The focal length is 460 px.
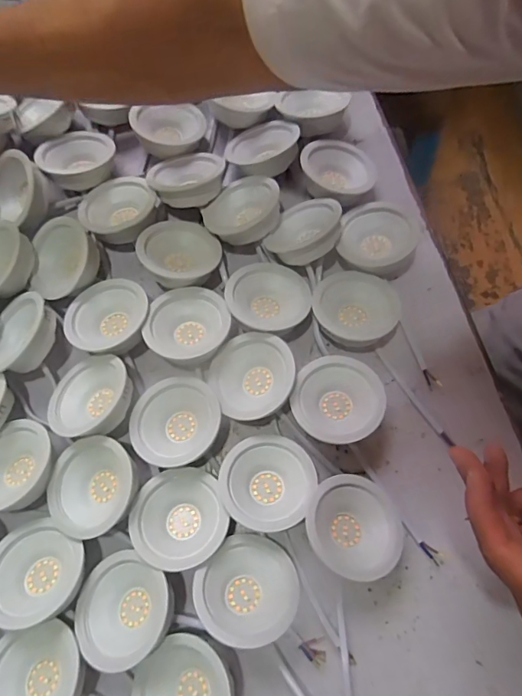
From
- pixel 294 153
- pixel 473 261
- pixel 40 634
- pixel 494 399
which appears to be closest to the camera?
pixel 40 634

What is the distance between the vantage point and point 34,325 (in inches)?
14.71

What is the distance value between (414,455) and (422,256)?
0.594 ft

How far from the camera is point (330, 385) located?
376 mm

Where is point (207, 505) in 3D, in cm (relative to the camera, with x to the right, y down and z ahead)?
(-4.2, 12.3, 35.8)

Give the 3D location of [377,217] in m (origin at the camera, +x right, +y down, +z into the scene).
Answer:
(0.105, -0.117, 0.414)

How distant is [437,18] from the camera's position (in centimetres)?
22.0

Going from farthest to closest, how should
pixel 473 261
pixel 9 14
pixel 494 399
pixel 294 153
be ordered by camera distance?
1. pixel 473 261
2. pixel 294 153
3. pixel 494 399
4. pixel 9 14

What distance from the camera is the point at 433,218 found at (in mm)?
1278

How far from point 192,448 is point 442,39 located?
29.5cm

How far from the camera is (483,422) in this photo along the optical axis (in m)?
0.374

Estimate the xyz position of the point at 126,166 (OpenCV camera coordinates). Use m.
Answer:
(-0.136, -0.184, 0.470)

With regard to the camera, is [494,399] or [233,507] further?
[494,399]

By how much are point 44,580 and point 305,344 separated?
272 mm

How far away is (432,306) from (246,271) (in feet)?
0.556

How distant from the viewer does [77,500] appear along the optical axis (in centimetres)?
35.1

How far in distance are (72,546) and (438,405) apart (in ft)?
0.996

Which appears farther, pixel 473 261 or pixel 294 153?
pixel 473 261

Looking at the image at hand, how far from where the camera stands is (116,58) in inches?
11.85

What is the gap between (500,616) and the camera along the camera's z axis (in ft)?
1.094

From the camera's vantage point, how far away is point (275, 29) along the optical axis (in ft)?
0.853

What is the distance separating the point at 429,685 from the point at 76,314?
392 mm

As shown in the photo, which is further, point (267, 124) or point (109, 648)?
point (267, 124)
